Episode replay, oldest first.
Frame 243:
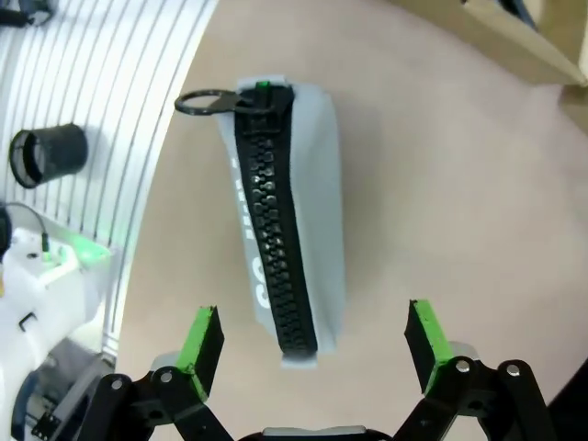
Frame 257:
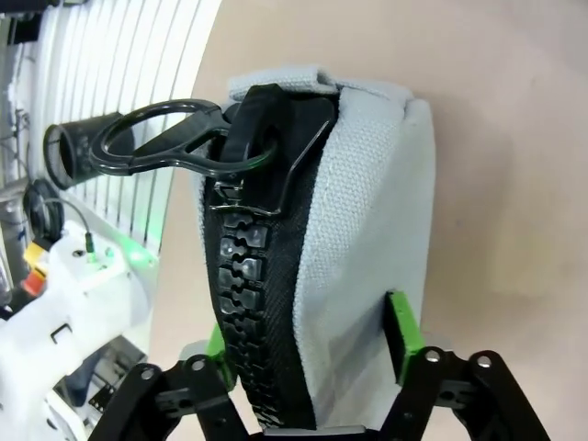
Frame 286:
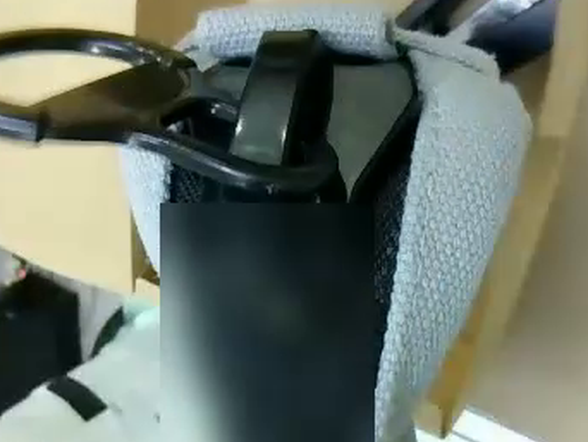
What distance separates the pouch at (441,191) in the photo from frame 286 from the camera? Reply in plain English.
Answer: Maybe 8.5 centimetres.
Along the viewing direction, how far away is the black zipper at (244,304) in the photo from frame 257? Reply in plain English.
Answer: 8.1 centimetres or so.
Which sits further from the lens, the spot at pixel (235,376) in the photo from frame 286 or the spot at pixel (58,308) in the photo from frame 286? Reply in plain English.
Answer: The spot at pixel (58,308) in the photo from frame 286 is further.
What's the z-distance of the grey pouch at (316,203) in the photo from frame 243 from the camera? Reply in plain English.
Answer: The depth is 20.6 centimetres.
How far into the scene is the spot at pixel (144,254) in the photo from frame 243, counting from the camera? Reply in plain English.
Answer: 30.9 centimetres or so.
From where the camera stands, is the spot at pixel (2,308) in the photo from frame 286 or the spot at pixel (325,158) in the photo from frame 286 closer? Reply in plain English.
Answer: The spot at pixel (325,158) in the photo from frame 286, I think.
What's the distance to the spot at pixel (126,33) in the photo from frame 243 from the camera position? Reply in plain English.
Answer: Depth: 36.9 centimetres.
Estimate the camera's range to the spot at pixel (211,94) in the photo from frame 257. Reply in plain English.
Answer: Close to 17.1 centimetres.
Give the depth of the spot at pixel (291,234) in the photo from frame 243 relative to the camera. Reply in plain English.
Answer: Around 18.9 centimetres.
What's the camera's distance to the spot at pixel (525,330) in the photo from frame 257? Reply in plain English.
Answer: Roughly 14.6 centimetres from the viewpoint.
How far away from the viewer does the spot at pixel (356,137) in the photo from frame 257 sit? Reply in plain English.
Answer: It's roughly 7.6 centimetres from the lens.
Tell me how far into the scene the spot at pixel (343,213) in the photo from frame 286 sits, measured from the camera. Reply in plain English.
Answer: 7.7 centimetres from the camera.
